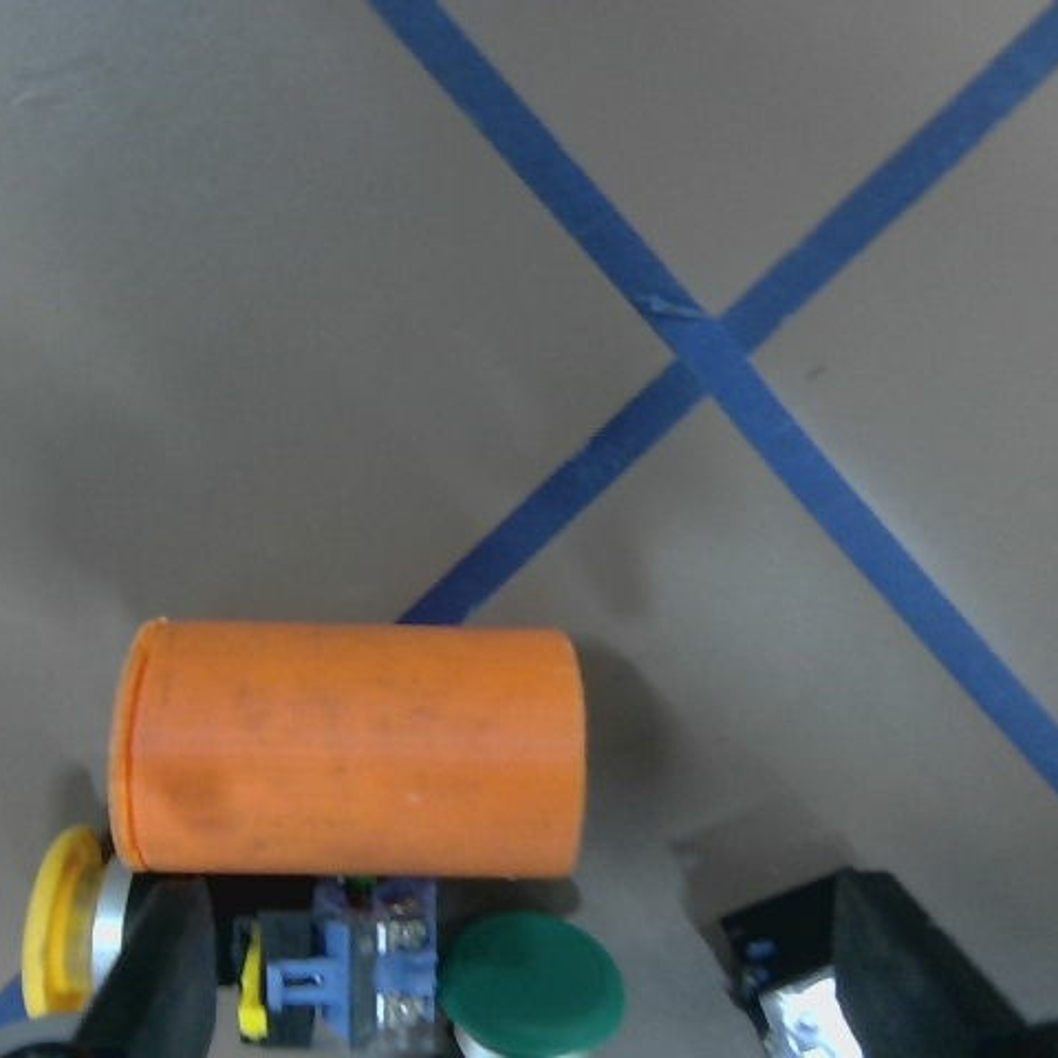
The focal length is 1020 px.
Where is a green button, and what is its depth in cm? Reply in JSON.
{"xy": [530, 986], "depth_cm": 20.3}
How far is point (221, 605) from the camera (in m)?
0.214
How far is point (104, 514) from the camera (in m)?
0.210
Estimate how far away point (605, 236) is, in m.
0.201
